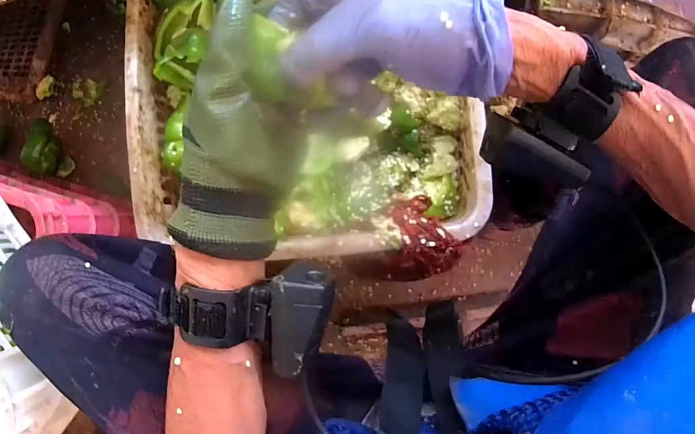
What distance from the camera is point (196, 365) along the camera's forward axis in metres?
0.222

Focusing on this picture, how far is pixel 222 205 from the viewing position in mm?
214

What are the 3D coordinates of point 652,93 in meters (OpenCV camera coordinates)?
(0.169, -0.066, 0.173)

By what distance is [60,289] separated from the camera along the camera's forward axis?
230 mm

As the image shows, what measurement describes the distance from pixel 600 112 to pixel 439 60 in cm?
9.2

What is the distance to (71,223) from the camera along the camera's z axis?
0.464 m

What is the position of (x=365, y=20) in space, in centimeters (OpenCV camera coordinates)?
(1.0, -9.0, 17.6)

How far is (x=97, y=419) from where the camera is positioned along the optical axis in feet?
0.792

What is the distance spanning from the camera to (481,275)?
2.179 feet

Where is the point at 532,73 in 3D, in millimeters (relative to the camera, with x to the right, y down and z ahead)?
(93, -71, 183)

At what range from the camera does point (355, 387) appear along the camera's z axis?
33.3 cm

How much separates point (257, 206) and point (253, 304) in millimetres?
57

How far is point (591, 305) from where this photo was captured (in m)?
0.291

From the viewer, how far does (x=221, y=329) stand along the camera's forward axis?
0.219 metres

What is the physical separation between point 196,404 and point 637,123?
0.300 m
